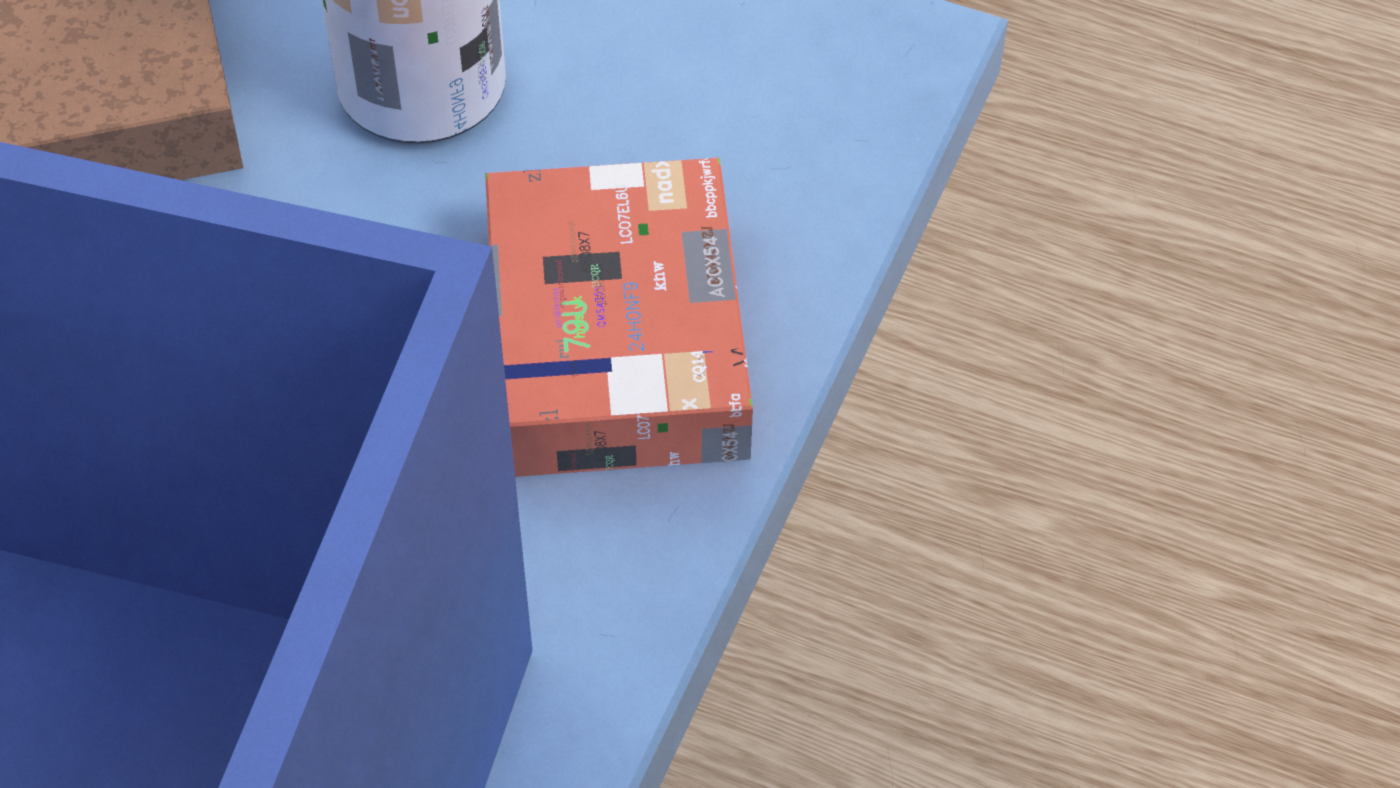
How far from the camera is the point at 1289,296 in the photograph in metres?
1.663

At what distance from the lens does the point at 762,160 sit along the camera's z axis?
28.84 inches

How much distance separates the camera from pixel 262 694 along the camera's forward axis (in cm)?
43.0

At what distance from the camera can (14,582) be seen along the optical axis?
2.091 feet

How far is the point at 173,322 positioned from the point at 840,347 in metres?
0.226

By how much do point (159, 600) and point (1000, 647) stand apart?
931mm

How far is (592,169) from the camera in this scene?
0.695 m

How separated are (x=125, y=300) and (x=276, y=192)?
0.200 meters

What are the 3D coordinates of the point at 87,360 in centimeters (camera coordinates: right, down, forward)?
(-14.3, -0.8, 55.2)

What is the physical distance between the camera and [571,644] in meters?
0.633

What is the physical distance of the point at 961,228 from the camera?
1.697 metres

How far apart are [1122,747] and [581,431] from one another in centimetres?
88.5

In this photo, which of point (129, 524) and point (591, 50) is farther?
point (591, 50)

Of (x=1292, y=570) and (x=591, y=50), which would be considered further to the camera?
(x=1292, y=570)

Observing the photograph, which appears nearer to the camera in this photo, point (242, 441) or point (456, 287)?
point (456, 287)

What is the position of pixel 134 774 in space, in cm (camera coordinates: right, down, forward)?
(-14.4, 9.7, 60.5)

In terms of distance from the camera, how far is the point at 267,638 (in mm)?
628
